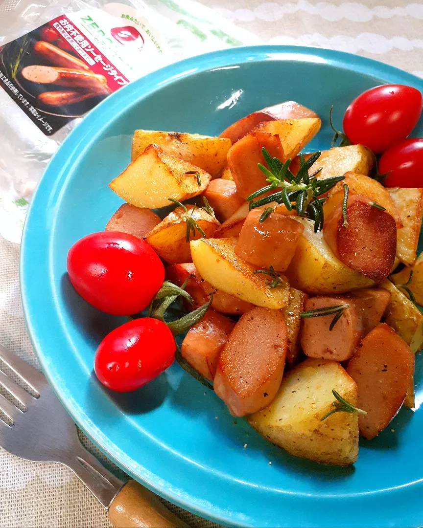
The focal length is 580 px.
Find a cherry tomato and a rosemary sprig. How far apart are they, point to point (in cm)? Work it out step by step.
Cherry tomato: pixel (114, 271), depth ≈ 21.8 cm
Rosemary sprig: pixel (293, 187), depth ≈ 21.2 cm
Offset in the image plane ≈ 7.3 cm
Depth offset = 21.8 - 21.2 = 0.6 cm
Straight-line distance = sqrt(offset in the image plane^2 + depth offset^2) = sqrt(7.3^2 + 0.6^2) = 7.3 cm
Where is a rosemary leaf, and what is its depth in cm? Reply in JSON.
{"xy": [342, 407], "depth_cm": 19.7}
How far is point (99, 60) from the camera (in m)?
0.32
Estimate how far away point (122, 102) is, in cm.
28.1
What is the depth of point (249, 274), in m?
0.22
